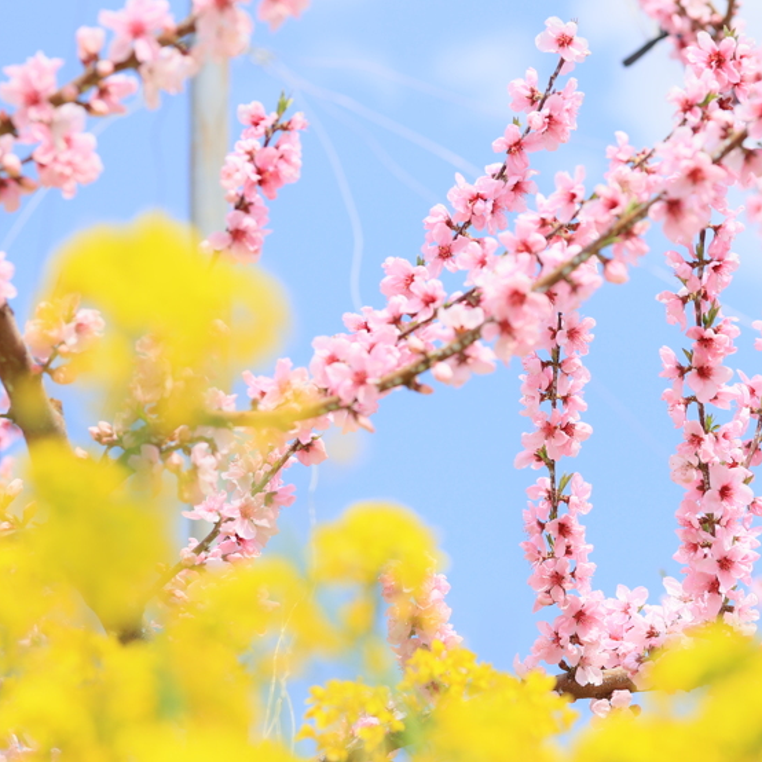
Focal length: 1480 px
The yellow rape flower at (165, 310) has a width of 6.7 cm.
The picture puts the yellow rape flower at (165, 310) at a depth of 40.3 cm.
